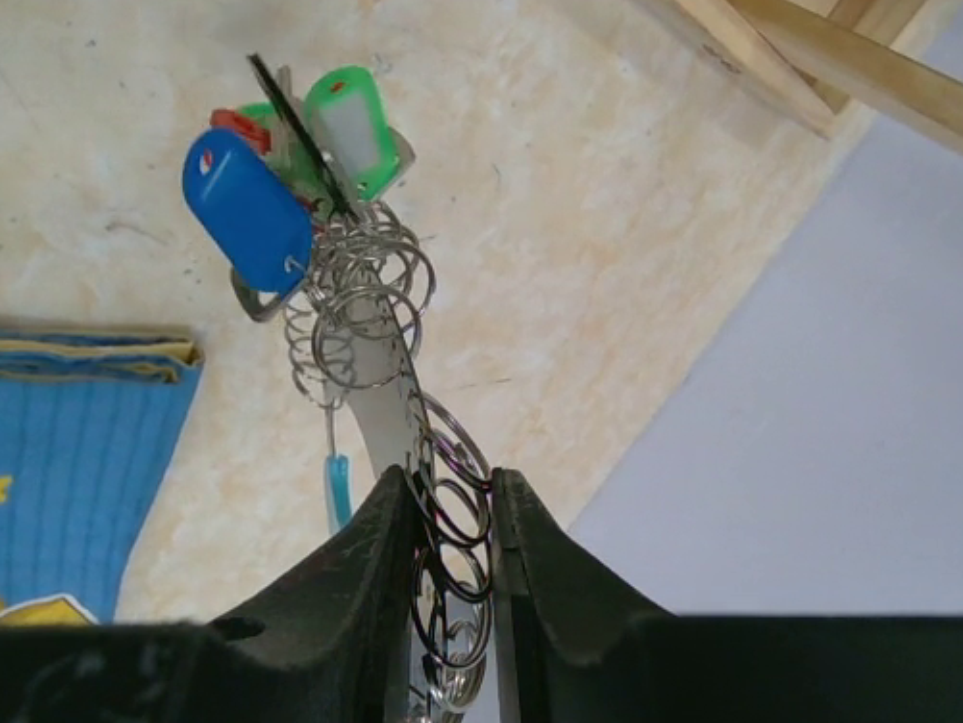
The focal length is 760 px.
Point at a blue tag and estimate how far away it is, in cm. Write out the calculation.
Pixel: (243, 206)
Edge pixels: (194, 144), (300, 278)
Apparent span = sqrt((300 - 194)**2 + (278 - 144)**2) = 171 px
Actual span ~ 4.0 cm
Distance from the camera = focal length * actual span / apparent span = 760 * 4.0 / 171 = 17.8 cm
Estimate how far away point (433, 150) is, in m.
0.37
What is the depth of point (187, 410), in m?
0.37
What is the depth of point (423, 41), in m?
0.32
